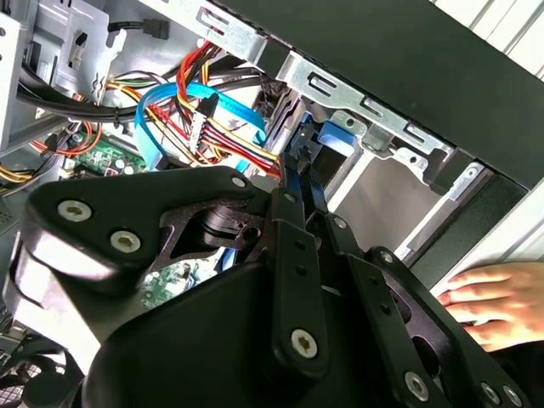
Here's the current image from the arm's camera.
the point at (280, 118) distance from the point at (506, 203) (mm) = 127
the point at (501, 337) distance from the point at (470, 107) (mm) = 329
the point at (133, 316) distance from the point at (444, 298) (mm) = 410
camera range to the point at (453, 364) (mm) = 87
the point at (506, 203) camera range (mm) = 150
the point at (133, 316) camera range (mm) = 69
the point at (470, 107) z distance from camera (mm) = 132
